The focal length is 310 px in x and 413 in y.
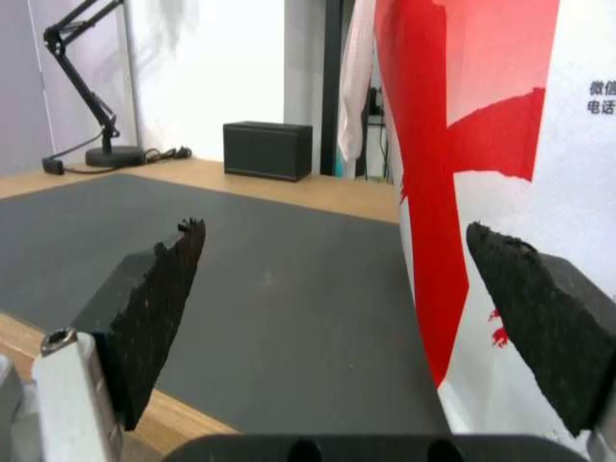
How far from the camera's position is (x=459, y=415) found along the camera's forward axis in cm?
19.8

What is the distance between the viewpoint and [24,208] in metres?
0.541

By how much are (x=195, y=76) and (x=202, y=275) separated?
0.709 metres

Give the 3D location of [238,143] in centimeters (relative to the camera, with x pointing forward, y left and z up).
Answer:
(78.2, 17.7, 16.6)

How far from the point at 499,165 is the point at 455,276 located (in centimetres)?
5.4

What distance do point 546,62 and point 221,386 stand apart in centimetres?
25.5

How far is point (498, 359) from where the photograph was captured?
0.176 metres

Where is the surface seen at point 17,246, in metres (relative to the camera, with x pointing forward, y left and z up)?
(0.427, 0.400, -0.014)

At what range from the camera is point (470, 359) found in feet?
0.623

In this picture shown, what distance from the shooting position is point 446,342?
0.203 meters

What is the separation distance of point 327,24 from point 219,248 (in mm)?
650

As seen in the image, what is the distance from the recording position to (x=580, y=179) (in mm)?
150

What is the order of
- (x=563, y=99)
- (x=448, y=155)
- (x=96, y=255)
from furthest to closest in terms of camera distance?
1. (x=96, y=255)
2. (x=448, y=155)
3. (x=563, y=99)

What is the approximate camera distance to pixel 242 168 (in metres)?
0.797

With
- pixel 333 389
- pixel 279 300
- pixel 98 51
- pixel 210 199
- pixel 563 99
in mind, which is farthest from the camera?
pixel 98 51

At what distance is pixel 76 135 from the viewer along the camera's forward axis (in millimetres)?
1108

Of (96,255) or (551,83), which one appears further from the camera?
(96,255)

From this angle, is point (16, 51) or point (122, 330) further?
point (16, 51)

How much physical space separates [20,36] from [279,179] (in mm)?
988

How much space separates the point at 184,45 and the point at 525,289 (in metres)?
1.028

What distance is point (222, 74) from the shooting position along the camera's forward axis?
2.938 ft

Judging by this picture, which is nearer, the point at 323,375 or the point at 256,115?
the point at 323,375

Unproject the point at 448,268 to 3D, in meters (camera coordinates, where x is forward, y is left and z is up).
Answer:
(0.193, -0.086, -0.017)
